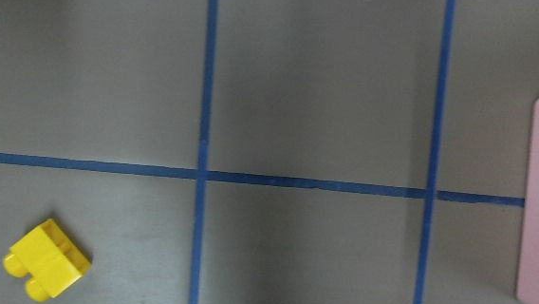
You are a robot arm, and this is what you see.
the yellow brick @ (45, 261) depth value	41.6 cm
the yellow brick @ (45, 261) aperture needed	6.3 cm
